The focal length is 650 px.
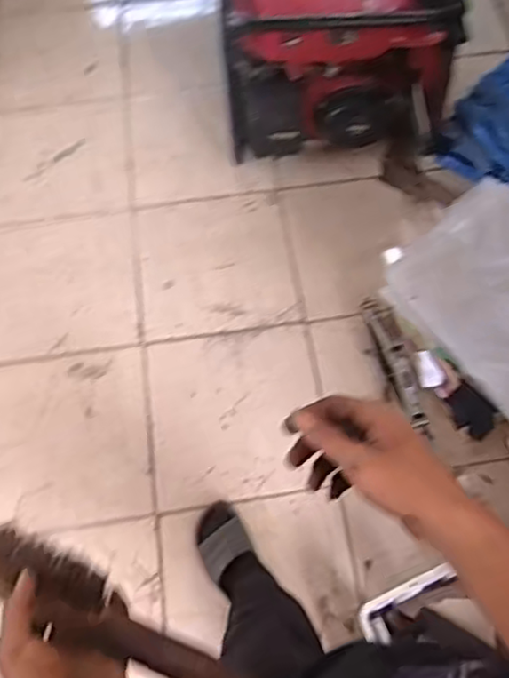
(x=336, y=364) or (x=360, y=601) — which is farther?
(x=336, y=364)

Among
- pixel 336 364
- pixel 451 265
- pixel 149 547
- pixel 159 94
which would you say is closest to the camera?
pixel 451 265

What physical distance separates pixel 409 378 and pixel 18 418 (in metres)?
0.91

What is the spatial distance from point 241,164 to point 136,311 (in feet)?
1.62

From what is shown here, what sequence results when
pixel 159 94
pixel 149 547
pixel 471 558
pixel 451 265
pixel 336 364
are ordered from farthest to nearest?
pixel 159 94 > pixel 336 364 > pixel 149 547 > pixel 451 265 > pixel 471 558

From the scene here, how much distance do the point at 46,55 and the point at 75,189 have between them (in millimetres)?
516

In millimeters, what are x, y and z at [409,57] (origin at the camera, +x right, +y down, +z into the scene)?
(396, -717, 1600)

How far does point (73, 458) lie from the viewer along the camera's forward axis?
1.53 metres

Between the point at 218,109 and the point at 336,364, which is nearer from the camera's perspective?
the point at 336,364

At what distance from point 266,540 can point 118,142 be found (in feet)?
3.69

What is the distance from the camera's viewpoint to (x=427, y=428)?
146.3 cm

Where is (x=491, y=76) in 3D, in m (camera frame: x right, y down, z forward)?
(0.632, -0.698, 1.672)

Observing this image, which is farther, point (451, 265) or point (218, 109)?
point (218, 109)

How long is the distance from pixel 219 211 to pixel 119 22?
793mm

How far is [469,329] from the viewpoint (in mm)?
1293

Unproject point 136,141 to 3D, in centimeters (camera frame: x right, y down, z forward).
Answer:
(-33.3, -55.6, 180.4)

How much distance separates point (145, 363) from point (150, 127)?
27.30 inches

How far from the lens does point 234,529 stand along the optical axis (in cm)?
143.8

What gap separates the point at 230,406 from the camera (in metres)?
1.56

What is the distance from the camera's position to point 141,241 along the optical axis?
5.663 ft

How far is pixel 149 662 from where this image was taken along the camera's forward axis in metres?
0.51

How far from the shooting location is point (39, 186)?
174.9cm

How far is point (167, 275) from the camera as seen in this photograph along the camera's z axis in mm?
1687
